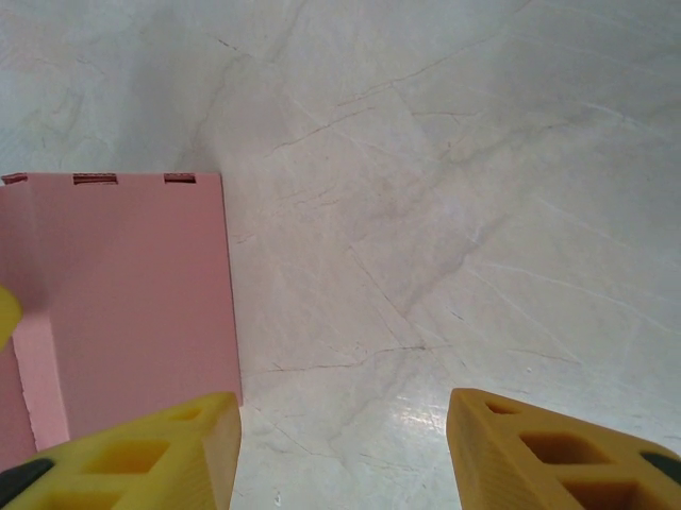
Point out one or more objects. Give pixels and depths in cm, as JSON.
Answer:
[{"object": "box", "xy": [129, 288], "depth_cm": 21.3}]

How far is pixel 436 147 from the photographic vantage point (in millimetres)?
171

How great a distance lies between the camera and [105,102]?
331 mm

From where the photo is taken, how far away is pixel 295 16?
20.5 centimetres

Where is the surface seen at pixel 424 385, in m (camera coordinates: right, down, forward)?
(0.040, 0.059, 0.190)

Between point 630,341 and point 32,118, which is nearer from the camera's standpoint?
point 630,341

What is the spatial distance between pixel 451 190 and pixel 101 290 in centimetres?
17.0

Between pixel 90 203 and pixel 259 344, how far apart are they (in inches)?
4.76

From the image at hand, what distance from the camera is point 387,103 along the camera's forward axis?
181 millimetres

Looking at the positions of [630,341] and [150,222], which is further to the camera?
[150,222]

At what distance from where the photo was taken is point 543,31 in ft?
0.466

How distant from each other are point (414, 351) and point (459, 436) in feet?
0.346

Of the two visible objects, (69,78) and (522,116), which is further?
(69,78)

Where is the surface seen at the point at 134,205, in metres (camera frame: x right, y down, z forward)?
(-0.103, -0.026, 0.214)

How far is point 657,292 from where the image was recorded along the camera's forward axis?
13.3cm

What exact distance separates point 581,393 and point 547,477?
4.43 inches

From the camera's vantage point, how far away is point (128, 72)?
0.305m

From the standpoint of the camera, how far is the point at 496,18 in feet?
0.494
